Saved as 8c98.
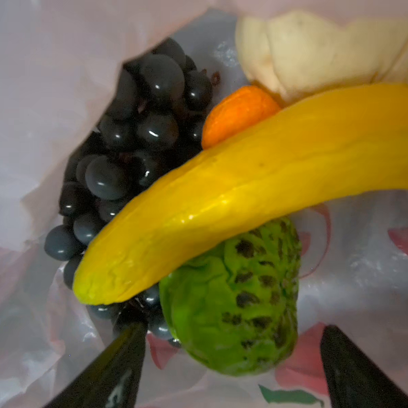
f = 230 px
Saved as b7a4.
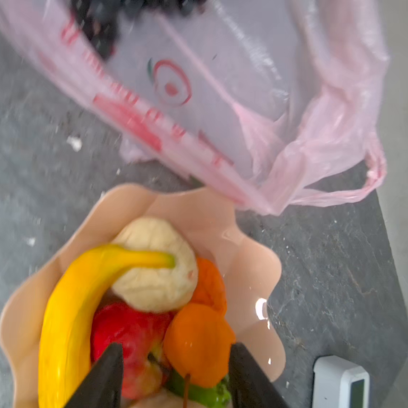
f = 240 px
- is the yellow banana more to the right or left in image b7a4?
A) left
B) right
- A
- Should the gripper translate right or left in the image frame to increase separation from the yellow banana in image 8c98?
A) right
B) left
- B
